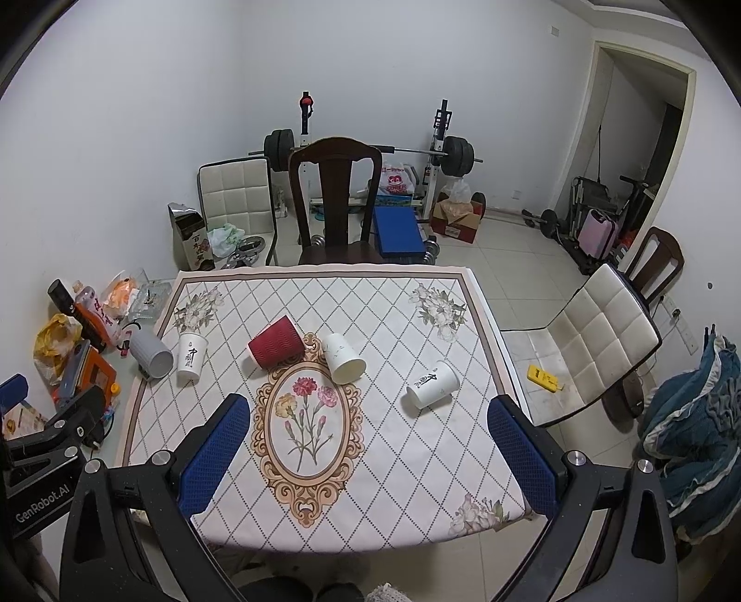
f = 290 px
Input: Using clock directions with 12 straight ahead, is the plain white cup at (191, 346) nearer 9 o'clock or 3 o'clock for someone in front of the camera facing it?
Output: 3 o'clock
Input: If a slot were just wide enough for the red ribbed paper cup at (279, 341) to pass through, could the floral medallion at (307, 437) pass through it too?
Output: no
Input: If the floral medallion tows the plain white cup at (191, 346) behind it, which way is the pair heading in the image, left or right?
Output: right
Input: Which would leave more of the scene visible when the robot holds it up to its camera, the floral medallion or the white paper cup at (346, 364)?
Output: the white paper cup
Input: If you read the image row by row starting at the top edge, which of the floral medallion or the plain white cup at (191, 346) comes up first?
Output: the plain white cup
